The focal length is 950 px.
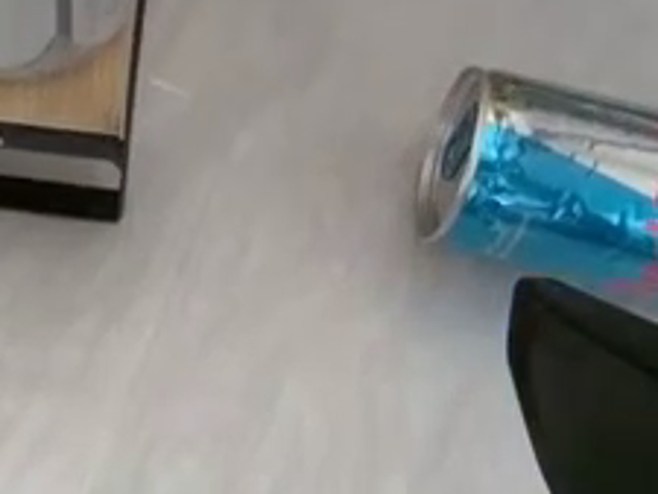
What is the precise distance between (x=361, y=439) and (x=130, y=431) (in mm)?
62

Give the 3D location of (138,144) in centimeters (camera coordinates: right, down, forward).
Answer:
(-5.9, -3.1, 28.7)

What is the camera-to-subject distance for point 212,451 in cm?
25.5

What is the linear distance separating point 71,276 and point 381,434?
9.5 cm

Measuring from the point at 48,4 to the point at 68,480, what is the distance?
4.78 inches

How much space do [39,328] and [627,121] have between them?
168 mm

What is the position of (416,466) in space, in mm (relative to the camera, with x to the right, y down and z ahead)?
(21, 58, 268)

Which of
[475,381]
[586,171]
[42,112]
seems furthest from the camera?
[475,381]

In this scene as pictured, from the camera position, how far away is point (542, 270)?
0.28 m

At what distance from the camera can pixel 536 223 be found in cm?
26.1

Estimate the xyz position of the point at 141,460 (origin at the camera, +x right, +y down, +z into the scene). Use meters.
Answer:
(-0.050, 0.056, 0.249)

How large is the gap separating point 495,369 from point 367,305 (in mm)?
39

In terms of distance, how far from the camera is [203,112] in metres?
0.30

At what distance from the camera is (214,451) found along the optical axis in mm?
255

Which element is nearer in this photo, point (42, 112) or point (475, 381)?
point (42, 112)

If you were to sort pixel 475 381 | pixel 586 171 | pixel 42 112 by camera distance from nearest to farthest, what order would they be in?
pixel 42 112 → pixel 586 171 → pixel 475 381

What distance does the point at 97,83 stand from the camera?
23.8 cm

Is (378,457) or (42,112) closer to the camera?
(42,112)

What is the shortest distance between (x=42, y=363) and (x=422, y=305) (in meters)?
0.11

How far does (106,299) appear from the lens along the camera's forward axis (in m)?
0.26

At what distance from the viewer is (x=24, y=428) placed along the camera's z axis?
24.4cm

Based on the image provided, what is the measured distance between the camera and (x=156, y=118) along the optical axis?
0.959 ft
